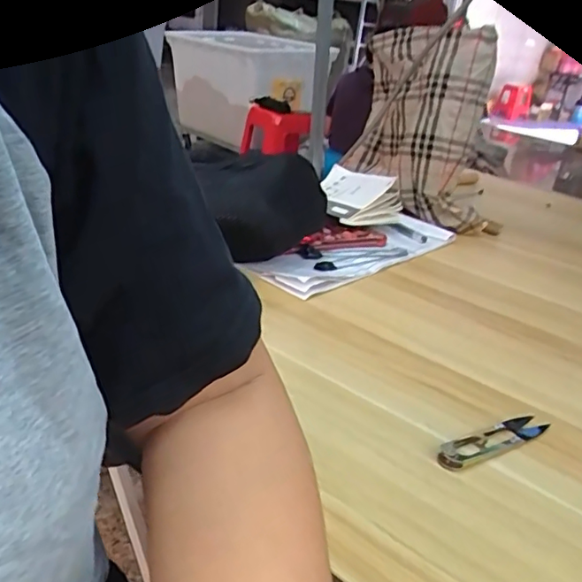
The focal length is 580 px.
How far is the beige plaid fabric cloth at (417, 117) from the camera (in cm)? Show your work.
Endpoints: (453, 26), (453, 231)
Actual span ≈ 27.7 cm
Apparent span = 231 − 26 = 205 px
Distance from the camera = focal length × actual span ÷ apparent span = 580 × 27.7 ÷ 205 = 78.4 cm
